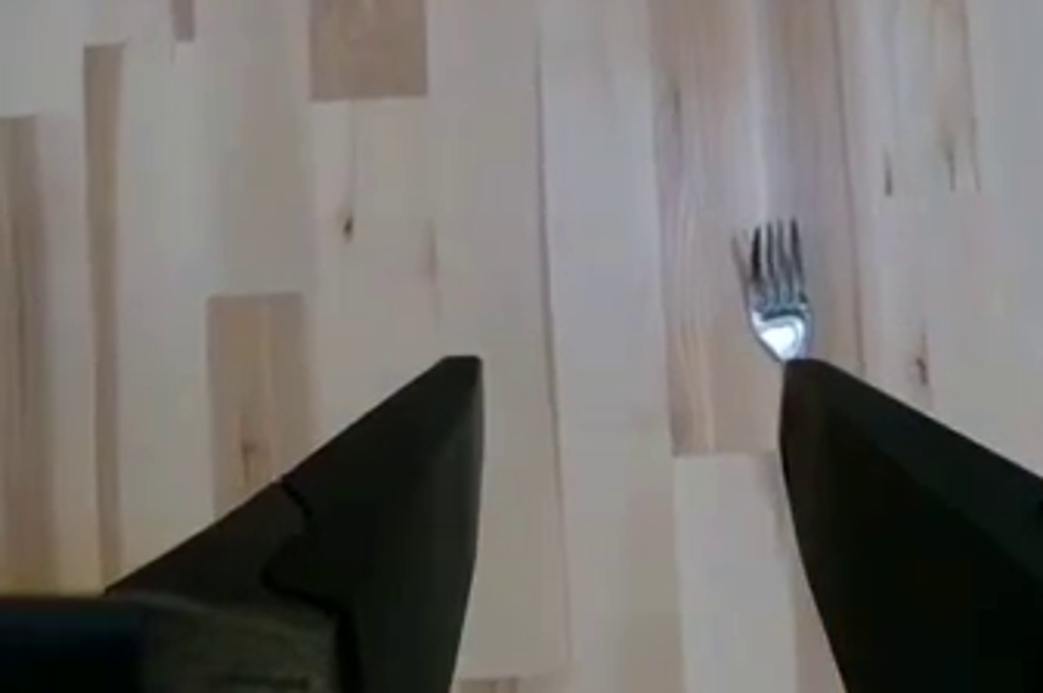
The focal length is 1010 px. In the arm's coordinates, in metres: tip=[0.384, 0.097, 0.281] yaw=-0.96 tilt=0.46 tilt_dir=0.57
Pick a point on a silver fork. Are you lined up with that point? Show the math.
Silver fork: pixel (778, 289)
Going straight down, the gripper lands at: (551, 346)
Gap right in the picture ≈ 0.089 m
Gap up in the picture ≈ 0.023 m
Picture right, in the arm's axes = (cos(yaw), sin(yaw)) = (cos(-0.96), sin(-0.96)) = (0.574, -0.819)
Picture up, in the arm's axes = (-sin(yaw), cos(yaw)) = (0.819, 0.574)
Move = gap right × picture right + gap up × picture up = 0.089 × (0.574, -0.819) + 0.023 × (0.819, 0.574) = (0.070, -0.060) m
New position = tip + move = (0.384, 0.097) + (0.070, -0.060) = (0.454, 0.037) m
Distance to move = √(0.070² + (-0.060)²) = 0.092 m
Lined up (within 0.02 m)? 0.092 ≥ 0.02, so no
